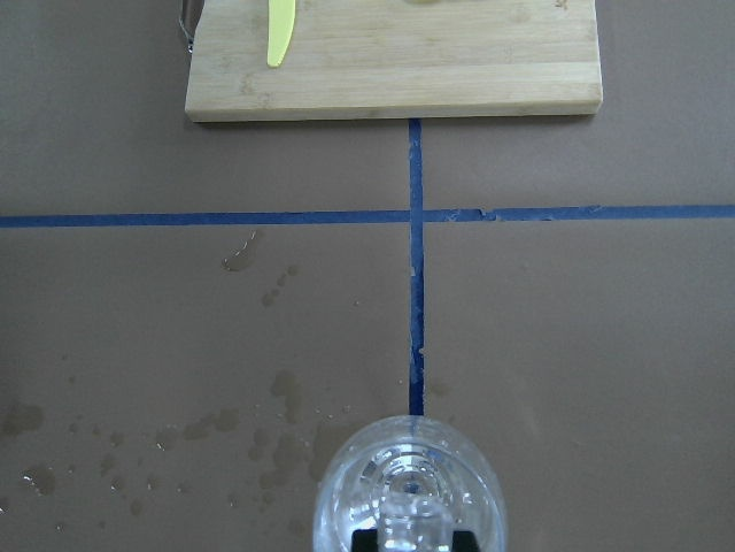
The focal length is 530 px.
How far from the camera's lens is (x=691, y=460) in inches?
13.80

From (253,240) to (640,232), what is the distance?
29.2 cm

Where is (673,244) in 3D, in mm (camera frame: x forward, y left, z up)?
(386, -222, 22)

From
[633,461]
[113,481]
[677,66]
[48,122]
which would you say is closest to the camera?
[633,461]

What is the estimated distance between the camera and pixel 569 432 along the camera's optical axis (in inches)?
14.24

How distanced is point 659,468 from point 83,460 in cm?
40.3

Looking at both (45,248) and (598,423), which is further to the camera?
(45,248)

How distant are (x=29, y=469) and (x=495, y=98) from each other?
44.6cm

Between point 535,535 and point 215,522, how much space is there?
0.217m

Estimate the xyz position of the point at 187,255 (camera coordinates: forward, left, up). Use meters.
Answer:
(0.419, 0.143, 0.014)

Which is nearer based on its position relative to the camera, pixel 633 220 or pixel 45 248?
pixel 633 220

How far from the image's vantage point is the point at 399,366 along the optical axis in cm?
38.3

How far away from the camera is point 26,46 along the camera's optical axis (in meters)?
0.485

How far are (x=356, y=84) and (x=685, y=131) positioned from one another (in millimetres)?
256

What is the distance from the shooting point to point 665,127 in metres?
0.409

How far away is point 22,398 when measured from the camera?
0.402 metres

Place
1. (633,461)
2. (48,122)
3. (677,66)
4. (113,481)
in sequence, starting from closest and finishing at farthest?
(633,461) → (113,481) → (677,66) → (48,122)

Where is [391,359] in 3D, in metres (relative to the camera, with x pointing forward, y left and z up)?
(0.384, -0.016, -0.062)

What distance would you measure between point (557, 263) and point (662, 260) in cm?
7.4

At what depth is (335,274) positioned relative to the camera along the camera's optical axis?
15.90 inches

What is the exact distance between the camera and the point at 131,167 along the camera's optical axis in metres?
0.443

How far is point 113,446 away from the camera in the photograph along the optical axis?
387mm
